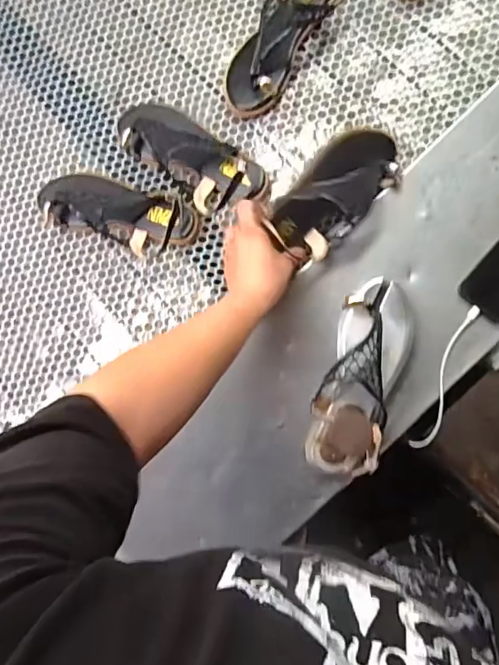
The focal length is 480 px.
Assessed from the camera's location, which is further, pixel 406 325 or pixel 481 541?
pixel 481 541

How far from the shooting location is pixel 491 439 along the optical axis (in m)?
0.632

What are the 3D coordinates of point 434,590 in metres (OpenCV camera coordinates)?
(0.252, 0.353, 0.651)

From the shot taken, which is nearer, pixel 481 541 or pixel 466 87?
pixel 466 87

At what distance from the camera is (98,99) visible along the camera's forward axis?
72.5 cm

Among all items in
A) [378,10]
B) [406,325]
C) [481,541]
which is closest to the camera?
[406,325]

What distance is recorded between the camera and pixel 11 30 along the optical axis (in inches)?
29.56

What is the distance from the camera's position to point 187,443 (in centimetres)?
63.0

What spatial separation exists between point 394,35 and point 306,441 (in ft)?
1.893

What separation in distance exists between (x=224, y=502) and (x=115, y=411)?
29.7 cm

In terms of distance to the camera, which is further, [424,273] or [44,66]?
[44,66]

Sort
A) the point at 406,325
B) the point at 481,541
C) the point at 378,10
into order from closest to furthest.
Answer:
the point at 406,325 → the point at 378,10 → the point at 481,541

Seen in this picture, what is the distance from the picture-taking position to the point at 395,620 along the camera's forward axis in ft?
0.971

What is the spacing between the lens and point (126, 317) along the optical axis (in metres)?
0.695

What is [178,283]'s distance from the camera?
0.687 metres

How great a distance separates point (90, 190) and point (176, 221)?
0.120 meters

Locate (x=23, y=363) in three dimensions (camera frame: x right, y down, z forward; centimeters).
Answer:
(-33.8, 4.6, 71.3)

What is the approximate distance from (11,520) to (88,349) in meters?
0.513

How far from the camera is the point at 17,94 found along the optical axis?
742 millimetres

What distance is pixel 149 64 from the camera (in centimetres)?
71.7

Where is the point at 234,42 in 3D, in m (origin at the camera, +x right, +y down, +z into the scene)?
(-0.022, -0.428, 0.703)

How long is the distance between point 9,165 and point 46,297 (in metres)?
0.216

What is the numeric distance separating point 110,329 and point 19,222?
221mm
